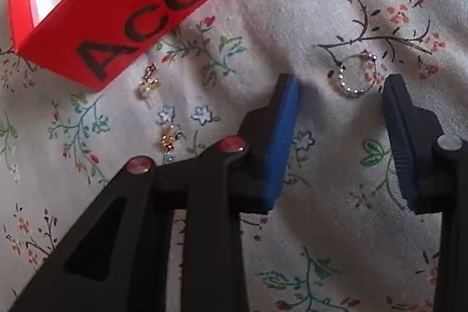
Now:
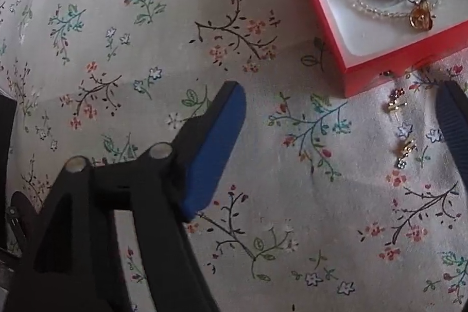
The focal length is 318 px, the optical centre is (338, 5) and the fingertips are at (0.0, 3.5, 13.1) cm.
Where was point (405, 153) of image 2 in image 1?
[167, 144]
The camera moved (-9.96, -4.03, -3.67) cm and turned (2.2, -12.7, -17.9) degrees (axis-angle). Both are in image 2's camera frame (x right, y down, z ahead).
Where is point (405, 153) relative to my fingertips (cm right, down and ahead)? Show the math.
Match in image 1: (167, 144)
Lens distortion: too large to triangulate
Estimated depth ≈ 16.2 cm
Right of the camera ≈ 3.7 cm
Down from the camera ≈ 8.3 cm
Offset = (right, down, depth) − fingertips = (3.7, 8.3, 16.2) − (0.0, 3.5, 13.1) = (3.7, 4.8, 3.1) cm
If I closed now, would that point be between the fingertips? no
